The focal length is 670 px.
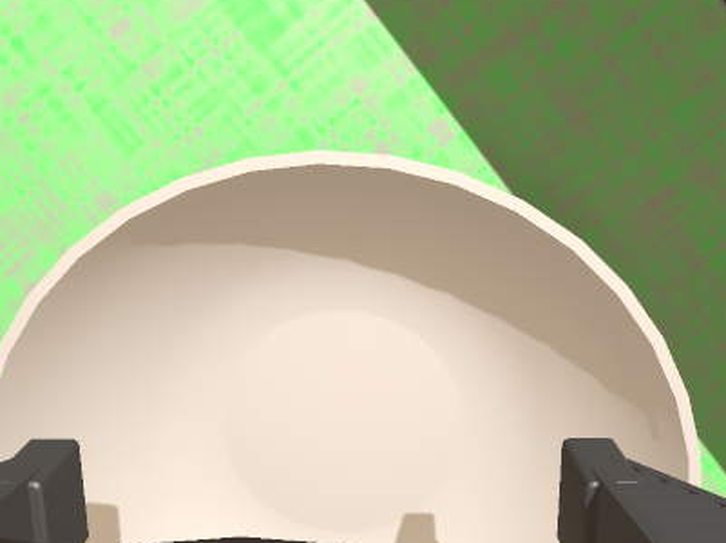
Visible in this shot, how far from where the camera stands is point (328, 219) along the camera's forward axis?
182 millimetres

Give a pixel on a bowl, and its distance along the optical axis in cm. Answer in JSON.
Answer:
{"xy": [341, 373], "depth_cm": 21.2}

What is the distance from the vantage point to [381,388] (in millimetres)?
213

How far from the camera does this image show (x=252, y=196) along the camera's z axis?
0.17 m

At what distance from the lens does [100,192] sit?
0.20 meters

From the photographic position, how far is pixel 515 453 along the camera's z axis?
0.698 feet

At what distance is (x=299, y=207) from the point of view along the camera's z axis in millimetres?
175

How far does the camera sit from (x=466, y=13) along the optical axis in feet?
0.61

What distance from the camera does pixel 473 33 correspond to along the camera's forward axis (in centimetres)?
18.8
